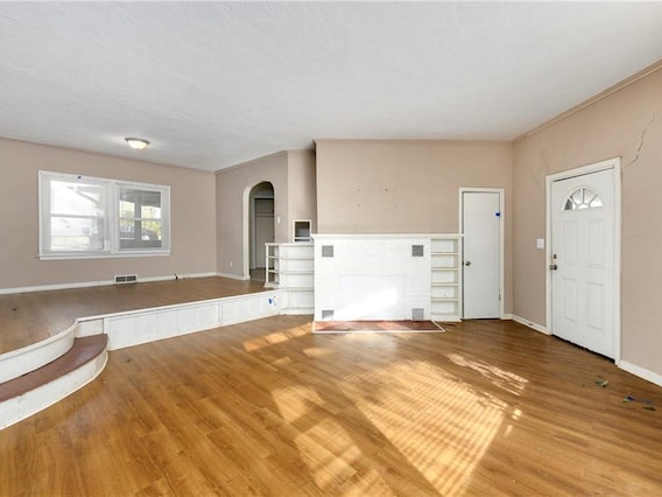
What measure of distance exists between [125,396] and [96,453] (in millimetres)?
773

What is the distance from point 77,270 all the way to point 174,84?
16.1ft

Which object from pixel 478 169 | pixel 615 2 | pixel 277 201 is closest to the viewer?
pixel 615 2

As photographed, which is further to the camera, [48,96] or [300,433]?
[48,96]

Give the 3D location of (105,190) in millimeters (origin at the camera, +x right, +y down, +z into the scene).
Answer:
(-4754, -1218, 6275)

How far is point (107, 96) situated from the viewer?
354 cm

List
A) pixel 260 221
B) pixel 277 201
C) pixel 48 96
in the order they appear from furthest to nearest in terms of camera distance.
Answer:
1. pixel 260 221
2. pixel 277 201
3. pixel 48 96

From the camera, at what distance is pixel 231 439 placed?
6.49 feet

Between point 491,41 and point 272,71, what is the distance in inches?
78.4

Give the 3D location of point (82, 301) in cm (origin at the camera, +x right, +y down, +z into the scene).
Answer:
(-390, 83, 467)

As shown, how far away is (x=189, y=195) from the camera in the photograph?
7.43 m

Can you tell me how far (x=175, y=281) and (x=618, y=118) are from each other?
7807 millimetres

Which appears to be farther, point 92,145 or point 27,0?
point 92,145

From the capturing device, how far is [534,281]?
4353mm

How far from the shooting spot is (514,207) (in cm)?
481

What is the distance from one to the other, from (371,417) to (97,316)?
355 centimetres

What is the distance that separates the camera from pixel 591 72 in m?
2.87

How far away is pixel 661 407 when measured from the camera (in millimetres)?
2313

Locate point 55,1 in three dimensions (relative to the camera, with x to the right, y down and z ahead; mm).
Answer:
(-1949, -1744, 2109)

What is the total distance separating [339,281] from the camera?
15.9 feet

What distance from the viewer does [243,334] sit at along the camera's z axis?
4223 mm

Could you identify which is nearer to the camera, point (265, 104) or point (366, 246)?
point (265, 104)

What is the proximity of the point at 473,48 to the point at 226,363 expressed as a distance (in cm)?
388
